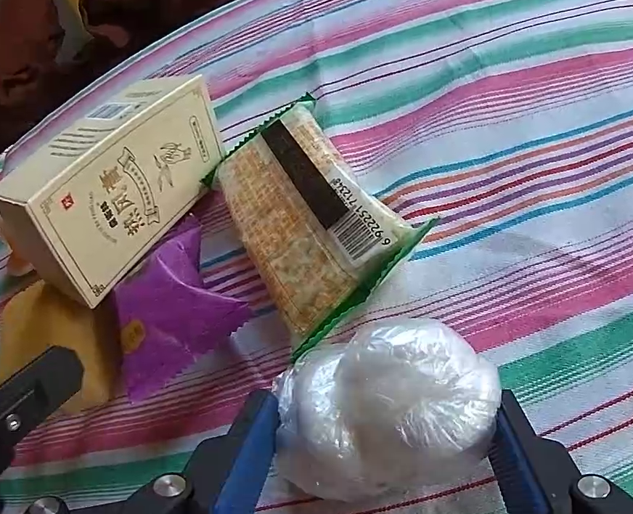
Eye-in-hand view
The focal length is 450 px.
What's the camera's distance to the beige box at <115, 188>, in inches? Around 6.0in.
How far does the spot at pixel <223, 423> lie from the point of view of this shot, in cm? 15.0cm.
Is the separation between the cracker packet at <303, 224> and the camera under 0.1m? No.
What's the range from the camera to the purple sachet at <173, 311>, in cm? Depth: 14.7cm.
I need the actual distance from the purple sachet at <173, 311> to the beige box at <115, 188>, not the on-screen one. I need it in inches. Around 2.0in.
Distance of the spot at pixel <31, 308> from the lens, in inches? About 6.8in.
